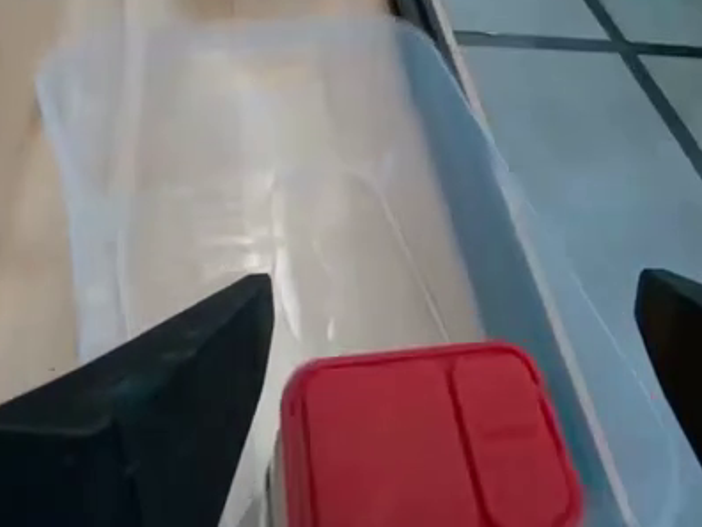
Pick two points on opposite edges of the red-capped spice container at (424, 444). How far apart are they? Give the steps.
Actual span ~ 6.5 cm
Edges: (282, 434), (561, 434)
Span in the image = 561 - 282 = 279 px
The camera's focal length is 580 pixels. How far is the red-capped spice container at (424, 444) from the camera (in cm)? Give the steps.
Distance = focal length * actual span / span in the image = 580 * 6.5 / 279 = 13.5 cm
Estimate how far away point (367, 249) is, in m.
0.262
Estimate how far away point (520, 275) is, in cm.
24.5
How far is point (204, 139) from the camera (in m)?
0.281
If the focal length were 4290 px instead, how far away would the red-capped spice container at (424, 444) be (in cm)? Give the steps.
Distance = focal length * actual span / span in the image = 4290 * 6.5 / 279 = 99.9 cm
